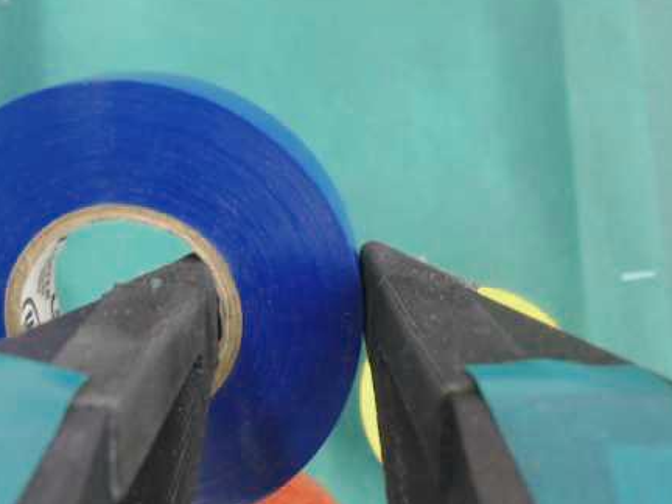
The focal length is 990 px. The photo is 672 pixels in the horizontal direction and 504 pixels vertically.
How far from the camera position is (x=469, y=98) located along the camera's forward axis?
372 mm

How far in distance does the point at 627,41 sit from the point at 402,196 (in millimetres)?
102

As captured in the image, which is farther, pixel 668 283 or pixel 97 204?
pixel 668 283

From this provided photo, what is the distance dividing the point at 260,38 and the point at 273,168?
0.790 feet

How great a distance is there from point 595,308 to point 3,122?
270 millimetres

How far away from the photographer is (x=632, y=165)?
371mm

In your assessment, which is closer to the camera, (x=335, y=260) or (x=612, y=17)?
(x=335, y=260)

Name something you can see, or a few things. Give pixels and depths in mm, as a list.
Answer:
- tape (128, 246): 365 mm

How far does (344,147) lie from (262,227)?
0.228 m

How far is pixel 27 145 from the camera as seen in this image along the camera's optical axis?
141mm

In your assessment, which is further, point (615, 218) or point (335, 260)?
point (615, 218)

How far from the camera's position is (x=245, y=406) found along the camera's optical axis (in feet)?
0.503

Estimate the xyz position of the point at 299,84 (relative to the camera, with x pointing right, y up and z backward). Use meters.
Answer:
(-0.014, 0.063, -0.371)

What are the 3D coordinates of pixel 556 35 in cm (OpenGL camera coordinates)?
(8.2, 8.1, -37.4)

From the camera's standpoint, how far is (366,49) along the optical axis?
0.373 m

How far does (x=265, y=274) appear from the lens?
0.147m

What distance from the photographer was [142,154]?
0.142m

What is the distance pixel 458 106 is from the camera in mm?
371
